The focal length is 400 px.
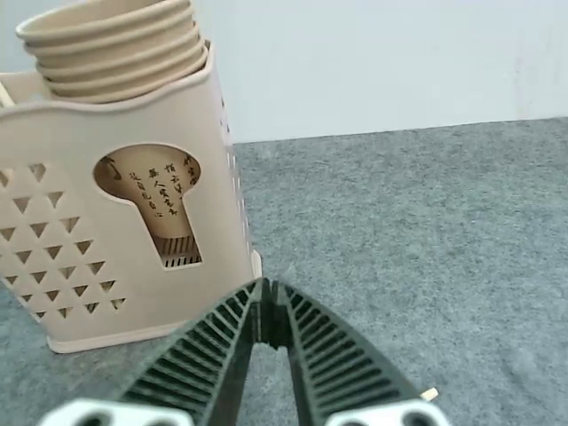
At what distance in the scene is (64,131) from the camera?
0.551 ft

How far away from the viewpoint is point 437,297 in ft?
0.85

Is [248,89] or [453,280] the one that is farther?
[248,89]

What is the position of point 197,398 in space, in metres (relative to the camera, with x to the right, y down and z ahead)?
(-0.019, 0.037, 0.080)

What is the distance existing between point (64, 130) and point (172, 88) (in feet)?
0.16

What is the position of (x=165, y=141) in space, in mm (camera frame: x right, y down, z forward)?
(-57, -32, 176)

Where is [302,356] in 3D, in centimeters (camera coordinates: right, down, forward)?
(0.2, 3.3, 9.4)

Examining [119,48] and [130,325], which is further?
[130,325]

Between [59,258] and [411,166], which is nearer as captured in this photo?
[59,258]

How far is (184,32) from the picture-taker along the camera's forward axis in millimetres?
164

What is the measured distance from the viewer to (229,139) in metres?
0.22

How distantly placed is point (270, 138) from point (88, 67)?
1.049ft

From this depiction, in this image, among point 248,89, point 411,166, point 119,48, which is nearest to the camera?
point 119,48

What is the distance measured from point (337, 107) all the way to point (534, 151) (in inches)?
7.91

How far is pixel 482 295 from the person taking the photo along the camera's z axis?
0.26 m

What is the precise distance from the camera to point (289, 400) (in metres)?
0.21

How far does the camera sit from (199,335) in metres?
0.10

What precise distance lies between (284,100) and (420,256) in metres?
0.24

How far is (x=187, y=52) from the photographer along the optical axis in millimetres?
167

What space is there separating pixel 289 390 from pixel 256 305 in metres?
0.12

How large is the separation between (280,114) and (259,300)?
14.02 inches

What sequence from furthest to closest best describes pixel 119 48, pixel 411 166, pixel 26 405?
1. pixel 411 166
2. pixel 26 405
3. pixel 119 48

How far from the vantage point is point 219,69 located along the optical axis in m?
0.42
